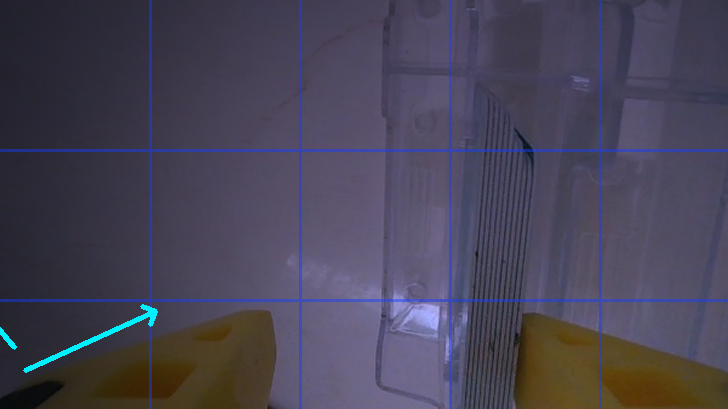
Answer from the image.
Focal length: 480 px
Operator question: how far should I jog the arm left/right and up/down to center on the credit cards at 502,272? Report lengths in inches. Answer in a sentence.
The gripper is lined up with the credit cards at 502,272 once it moves 0.8 inches right and 0.6 inches up.
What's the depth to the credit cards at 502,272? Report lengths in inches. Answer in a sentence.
In camera coordinates, the credit cards at 502,272 has a depth of 3.4 inches.
